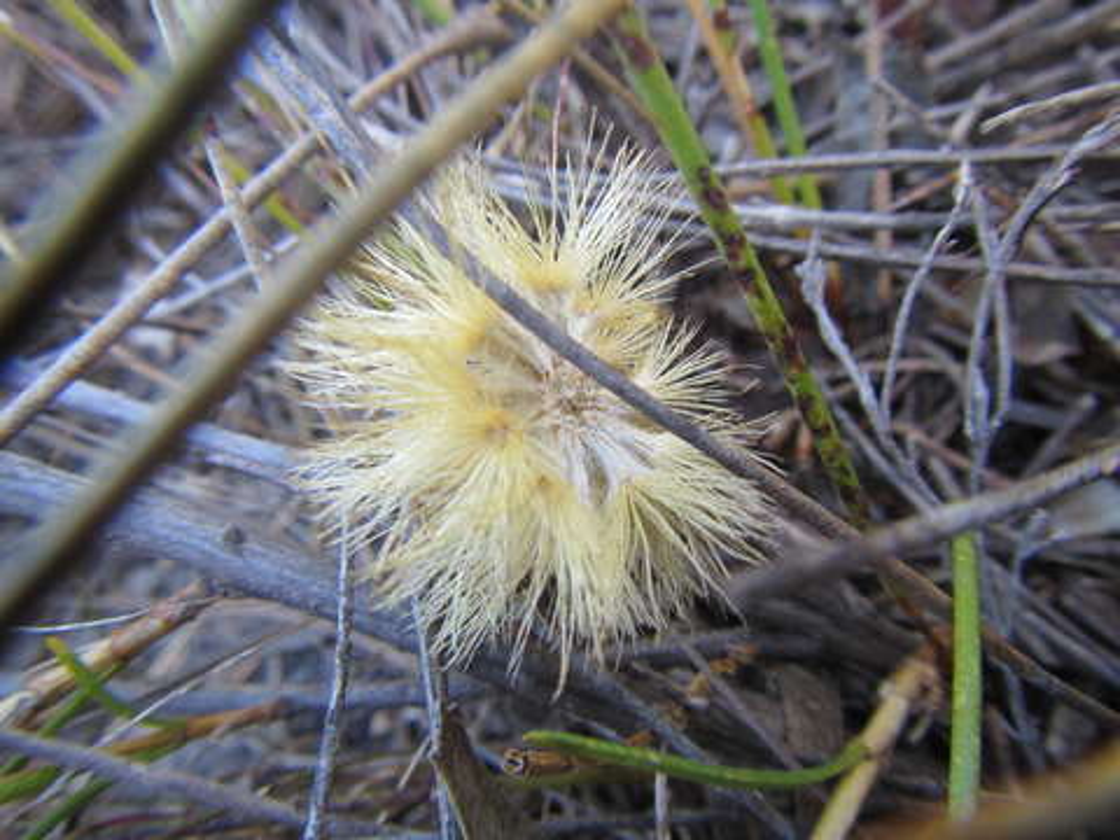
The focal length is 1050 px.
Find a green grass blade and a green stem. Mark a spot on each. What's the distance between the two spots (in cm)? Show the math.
Green grass blade: pixel (694, 766), depth ~ 7.3 cm
Green stem: pixel (738, 250), depth ~ 7.4 cm
Difference in the image plane ~ 3.6 cm
Depth difference = 7.4 - 7.3 = 0.1 cm
Distance = sqrt(difference in the image plane**2 + depth difference**2) = sqrt(3.6**2 + 0.1**2) = 3.6 cm
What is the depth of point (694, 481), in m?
0.08
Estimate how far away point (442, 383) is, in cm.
8.0
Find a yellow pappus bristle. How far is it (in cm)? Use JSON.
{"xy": [523, 418], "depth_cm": 8.2}
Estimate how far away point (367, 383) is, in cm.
8.1
